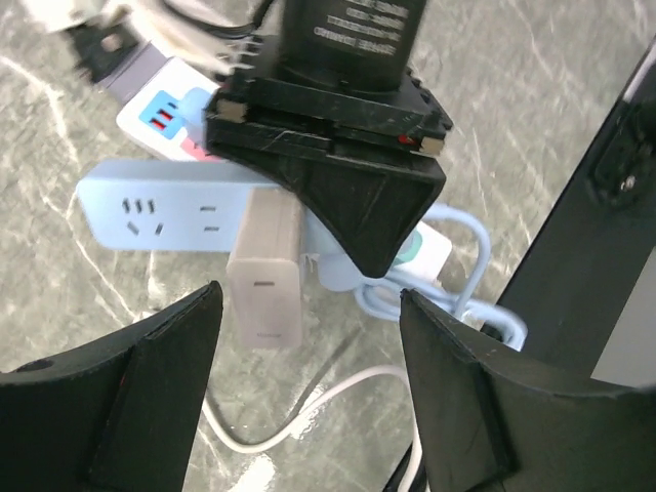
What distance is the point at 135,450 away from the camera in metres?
0.084

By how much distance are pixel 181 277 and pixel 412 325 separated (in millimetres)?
262

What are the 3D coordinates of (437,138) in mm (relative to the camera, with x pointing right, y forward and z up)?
(43, 157, 43)

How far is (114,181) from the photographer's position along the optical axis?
7.51 inches

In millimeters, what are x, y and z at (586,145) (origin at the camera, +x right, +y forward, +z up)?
(290, 442, 115)

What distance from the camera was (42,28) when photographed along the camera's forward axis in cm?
35.6

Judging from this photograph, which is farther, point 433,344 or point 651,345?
point 651,345

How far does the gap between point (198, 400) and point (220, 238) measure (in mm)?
102

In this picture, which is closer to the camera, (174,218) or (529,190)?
(174,218)

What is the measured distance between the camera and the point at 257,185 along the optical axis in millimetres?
196

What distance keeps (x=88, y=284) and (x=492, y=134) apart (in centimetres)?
41.2

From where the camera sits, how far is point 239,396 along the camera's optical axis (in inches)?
13.25

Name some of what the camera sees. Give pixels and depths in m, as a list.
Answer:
- light-blue socket (165, 210): 0.199 m

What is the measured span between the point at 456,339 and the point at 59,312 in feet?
1.106

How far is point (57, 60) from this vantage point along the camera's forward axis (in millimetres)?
353

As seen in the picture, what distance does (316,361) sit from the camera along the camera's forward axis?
352 millimetres

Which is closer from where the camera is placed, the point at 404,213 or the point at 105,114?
the point at 404,213

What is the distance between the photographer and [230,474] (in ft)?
1.069
